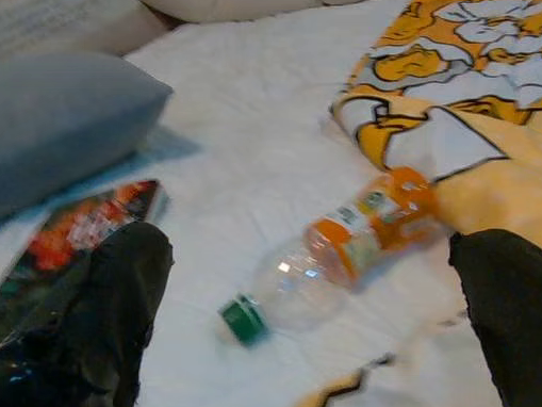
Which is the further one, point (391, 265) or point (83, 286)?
point (391, 265)

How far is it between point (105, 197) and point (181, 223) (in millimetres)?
104

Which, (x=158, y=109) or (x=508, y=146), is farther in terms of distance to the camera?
(x=158, y=109)

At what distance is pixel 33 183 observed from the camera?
1.601 feet

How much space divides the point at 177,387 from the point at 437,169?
23.9 cm

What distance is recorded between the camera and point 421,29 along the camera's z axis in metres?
0.727

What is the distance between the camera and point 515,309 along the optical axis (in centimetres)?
7.8

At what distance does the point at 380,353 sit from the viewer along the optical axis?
26.4 centimetres

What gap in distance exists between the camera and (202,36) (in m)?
1.059

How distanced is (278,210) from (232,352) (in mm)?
154

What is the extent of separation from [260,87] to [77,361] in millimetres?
676

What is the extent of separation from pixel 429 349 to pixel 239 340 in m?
0.129

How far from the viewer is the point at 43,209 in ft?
1.657

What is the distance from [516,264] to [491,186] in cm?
23.2

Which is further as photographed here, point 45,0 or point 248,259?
point 45,0

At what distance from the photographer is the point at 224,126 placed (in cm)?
61.1

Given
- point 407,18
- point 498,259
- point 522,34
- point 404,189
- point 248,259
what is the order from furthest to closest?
point 407,18 > point 522,34 > point 248,259 > point 404,189 > point 498,259

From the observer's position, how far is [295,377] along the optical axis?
0.266m

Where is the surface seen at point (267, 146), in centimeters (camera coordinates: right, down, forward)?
(-0.5, -6.7, 52.7)

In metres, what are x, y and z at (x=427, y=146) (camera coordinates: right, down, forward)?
(0.130, -0.047, 0.361)

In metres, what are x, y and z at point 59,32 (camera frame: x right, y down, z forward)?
(-0.435, -0.350, 0.913)

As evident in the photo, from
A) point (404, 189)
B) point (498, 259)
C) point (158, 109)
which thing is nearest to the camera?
point (498, 259)

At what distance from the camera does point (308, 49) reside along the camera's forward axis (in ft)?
2.675
